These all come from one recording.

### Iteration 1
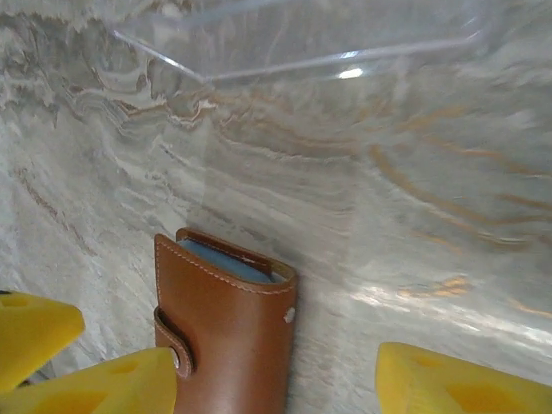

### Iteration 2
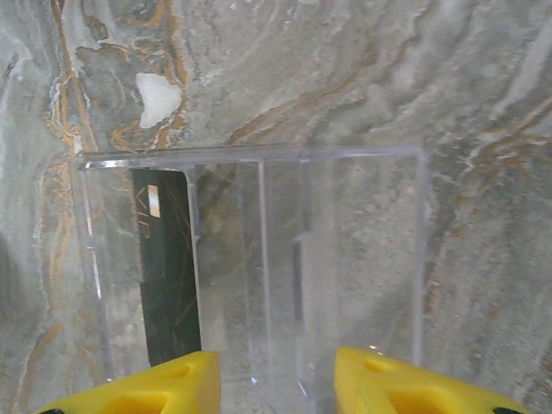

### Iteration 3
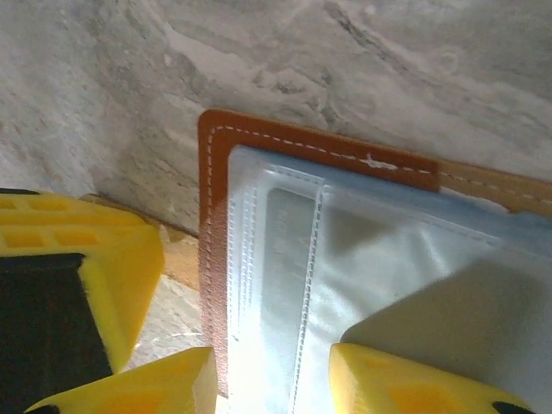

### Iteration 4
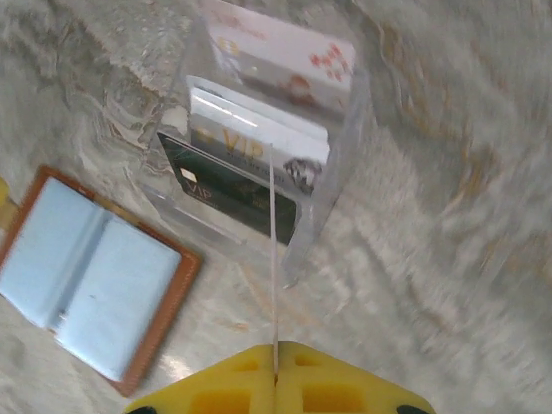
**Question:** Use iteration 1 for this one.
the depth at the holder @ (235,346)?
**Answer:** 6.2 inches.

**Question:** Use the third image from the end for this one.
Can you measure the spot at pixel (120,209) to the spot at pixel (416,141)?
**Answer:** 5.2 inches.

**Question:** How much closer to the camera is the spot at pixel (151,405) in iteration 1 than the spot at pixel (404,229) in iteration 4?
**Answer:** 6.1 inches.

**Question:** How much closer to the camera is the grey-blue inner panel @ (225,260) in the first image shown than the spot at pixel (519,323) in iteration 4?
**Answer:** 1.5 inches.

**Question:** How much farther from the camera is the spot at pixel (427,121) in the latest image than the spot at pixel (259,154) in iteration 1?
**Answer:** 3.2 inches.

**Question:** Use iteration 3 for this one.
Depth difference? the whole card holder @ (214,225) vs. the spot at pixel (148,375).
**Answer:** 1.3 inches.

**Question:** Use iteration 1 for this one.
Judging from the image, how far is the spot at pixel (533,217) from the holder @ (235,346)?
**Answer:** 4.5 inches.

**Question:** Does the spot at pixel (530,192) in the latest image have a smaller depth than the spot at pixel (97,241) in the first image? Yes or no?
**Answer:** Yes.

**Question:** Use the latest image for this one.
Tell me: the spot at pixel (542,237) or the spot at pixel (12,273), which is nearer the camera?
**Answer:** The spot at pixel (542,237).

